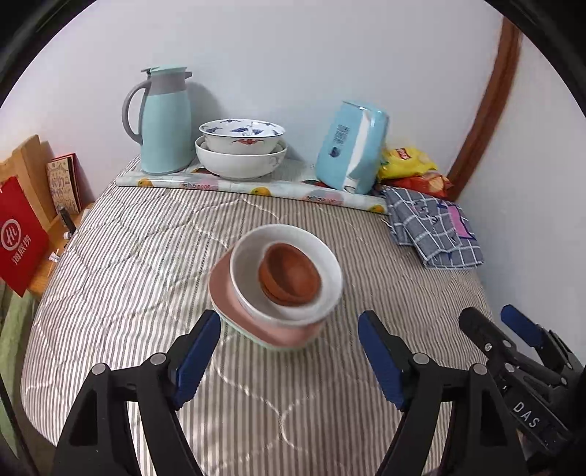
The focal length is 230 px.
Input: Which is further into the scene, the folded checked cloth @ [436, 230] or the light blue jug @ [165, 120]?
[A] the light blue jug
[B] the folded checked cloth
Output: B
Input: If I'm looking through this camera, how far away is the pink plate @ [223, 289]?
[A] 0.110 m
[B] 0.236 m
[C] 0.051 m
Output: B
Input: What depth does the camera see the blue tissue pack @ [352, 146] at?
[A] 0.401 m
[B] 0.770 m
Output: A
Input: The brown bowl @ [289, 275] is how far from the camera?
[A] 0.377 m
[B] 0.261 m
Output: B
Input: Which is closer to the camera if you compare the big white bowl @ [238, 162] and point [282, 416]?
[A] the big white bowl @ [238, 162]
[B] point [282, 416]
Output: B
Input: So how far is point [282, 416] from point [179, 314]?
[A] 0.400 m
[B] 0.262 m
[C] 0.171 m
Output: C
